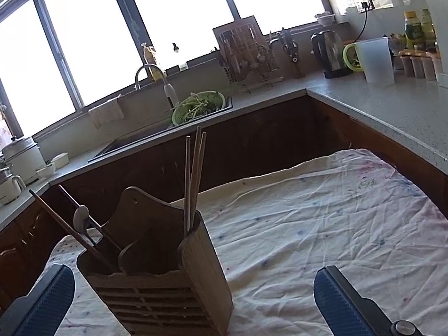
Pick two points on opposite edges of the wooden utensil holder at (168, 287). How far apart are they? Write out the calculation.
Real span ≈ 18.4 cm
Edge pixels: (95, 245), (232, 299)
Span in pixels = √((232 − 95)² + (299 − 245)²) = 147 px
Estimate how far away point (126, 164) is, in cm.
141.4
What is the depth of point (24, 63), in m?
1.984
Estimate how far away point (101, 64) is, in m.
1.961
